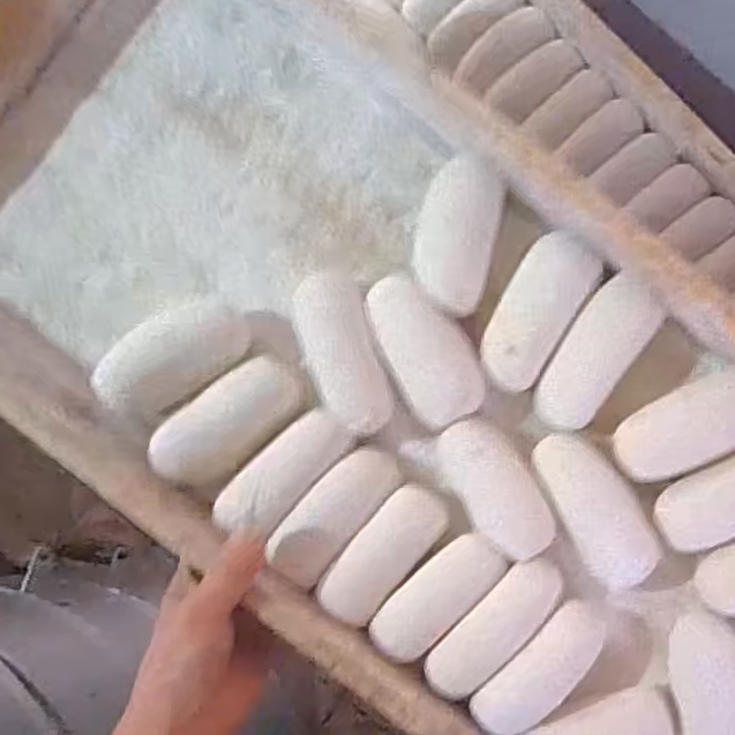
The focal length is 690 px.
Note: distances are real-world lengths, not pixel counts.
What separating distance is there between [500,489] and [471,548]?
39 mm

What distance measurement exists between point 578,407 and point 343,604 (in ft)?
0.598

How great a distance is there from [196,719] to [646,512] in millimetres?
277

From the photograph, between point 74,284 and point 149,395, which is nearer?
point 149,395

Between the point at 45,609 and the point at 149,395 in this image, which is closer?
the point at 149,395

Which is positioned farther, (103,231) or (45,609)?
(45,609)

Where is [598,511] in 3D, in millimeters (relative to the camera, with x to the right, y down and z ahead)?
(136, 85, 381)

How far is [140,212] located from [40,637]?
0.695 meters

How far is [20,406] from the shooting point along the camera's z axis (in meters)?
0.444

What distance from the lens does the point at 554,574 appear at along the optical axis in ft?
1.253

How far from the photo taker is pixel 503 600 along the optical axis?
1.265 feet

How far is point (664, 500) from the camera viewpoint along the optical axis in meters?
0.380

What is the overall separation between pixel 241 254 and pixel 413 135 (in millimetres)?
129

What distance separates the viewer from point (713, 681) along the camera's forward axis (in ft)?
1.140

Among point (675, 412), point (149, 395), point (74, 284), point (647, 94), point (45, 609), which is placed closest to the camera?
point (675, 412)

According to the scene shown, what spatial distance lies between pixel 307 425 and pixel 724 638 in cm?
27.6

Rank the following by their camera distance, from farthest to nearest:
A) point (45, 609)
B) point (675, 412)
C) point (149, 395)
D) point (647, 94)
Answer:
point (45, 609) → point (647, 94) → point (149, 395) → point (675, 412)

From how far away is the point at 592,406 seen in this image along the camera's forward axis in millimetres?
400

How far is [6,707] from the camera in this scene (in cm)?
70.4

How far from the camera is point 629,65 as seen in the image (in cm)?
58.5

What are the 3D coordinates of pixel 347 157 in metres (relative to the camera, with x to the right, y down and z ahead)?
(-0.004, -0.124, 0.471)

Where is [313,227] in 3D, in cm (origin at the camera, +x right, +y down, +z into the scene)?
(-2.6, -8.1, 47.1)

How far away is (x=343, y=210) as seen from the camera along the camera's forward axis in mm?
468
